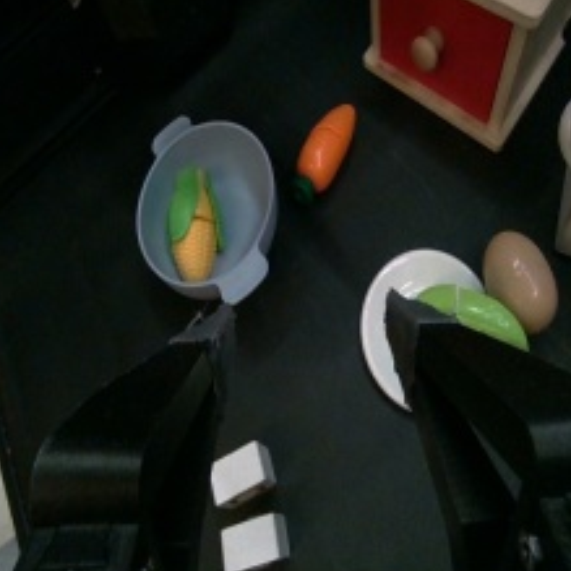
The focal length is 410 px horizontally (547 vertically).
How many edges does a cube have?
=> A cube has 12 edges.
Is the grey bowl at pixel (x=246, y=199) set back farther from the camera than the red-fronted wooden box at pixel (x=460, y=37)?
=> yep
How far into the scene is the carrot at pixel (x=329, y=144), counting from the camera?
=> roughly 42.2 cm
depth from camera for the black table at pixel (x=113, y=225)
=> roughly 48.4 cm
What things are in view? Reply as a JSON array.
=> ["grey-blue bowl", "toy corn", "toy carrot", "white plate", "green toy food piece", "brown egg", "wooden box with red front", "two white blocks", "black gripper fingers"]
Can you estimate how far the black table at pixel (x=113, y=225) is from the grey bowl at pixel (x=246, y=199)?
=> roughly 17.0 cm
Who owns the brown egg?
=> I can't tell from the photo who owns the egg.
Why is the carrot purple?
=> The carrot isn't purple; it is orange with a dark green end.
